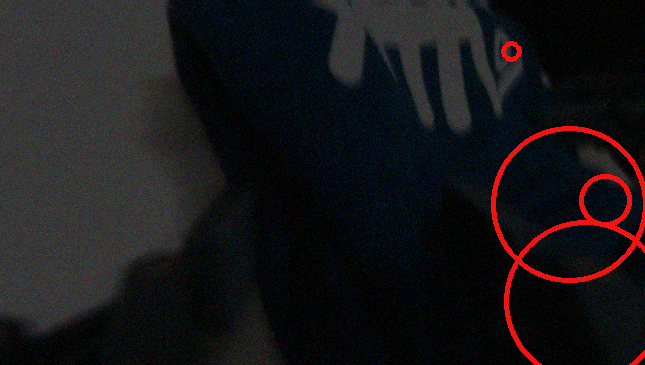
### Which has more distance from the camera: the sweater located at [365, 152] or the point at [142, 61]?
The point at [142, 61].

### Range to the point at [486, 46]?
About 15.1 cm.

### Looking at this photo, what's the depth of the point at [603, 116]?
About 16.8 cm.

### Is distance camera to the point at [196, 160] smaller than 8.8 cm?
No.

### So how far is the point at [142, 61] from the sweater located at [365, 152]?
About 9.4 cm.

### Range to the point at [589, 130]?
About 17.1 cm.

